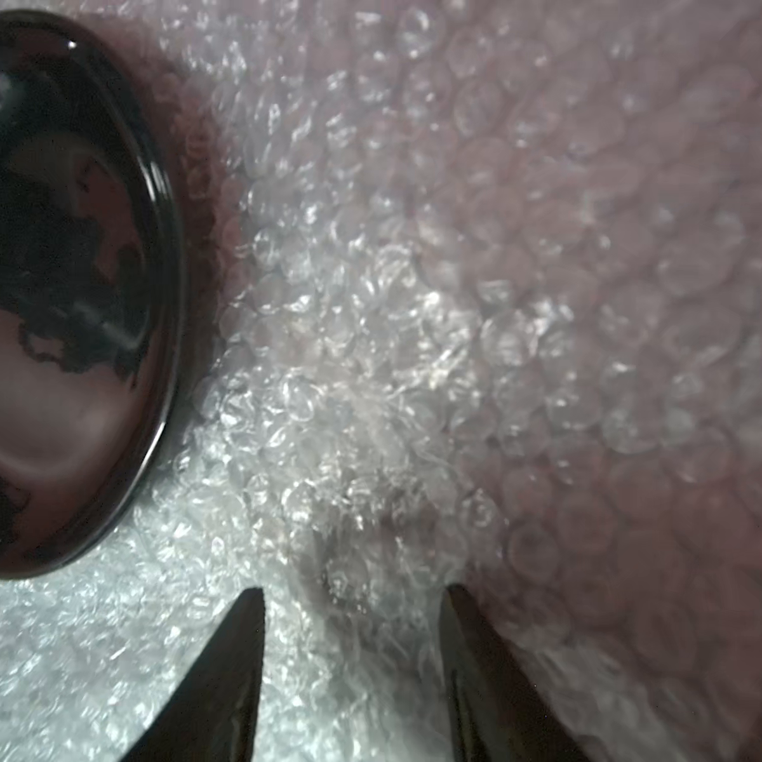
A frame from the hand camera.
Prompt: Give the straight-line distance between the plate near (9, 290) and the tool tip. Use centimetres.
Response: That's about 14 cm.

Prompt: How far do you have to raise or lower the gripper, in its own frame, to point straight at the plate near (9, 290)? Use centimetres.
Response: Move the gripper 5 cm up.

